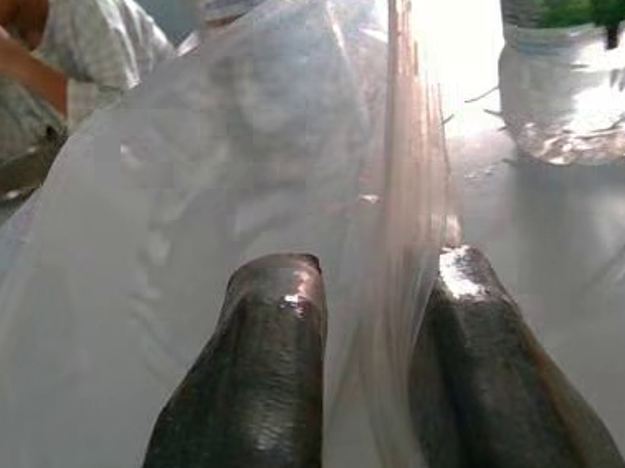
From where the camera is, is the spot at (584, 78) the more distant one compared to the spot at (66, 116)? nope
Please estimate how far the spot at (296, 386) lies from the spot at (301, 358). Answer in mm. Tell me briefly. ~4 millimeters
Depth estimate for the spot at (301, 358), please. Answer in mm. Tell me briefly. Somewhere near 68 millimeters.
The spot at (296, 386) and the spot at (83, 43): which of them is farther from the lens? Answer in a sentence. That's the spot at (83, 43).
does the camera sit more than 400 millimeters from the spot at (619, 22) nope
At what distance from the camera does the spot at (10, 33) appear in mm? Answer in a sentence. The camera is 1057 millimeters from the spot at (10, 33).
What distance is there between the spot at (66, 116) and the spot at (619, 22) in mm? Tell me briefly. Looks like 989 millimeters.
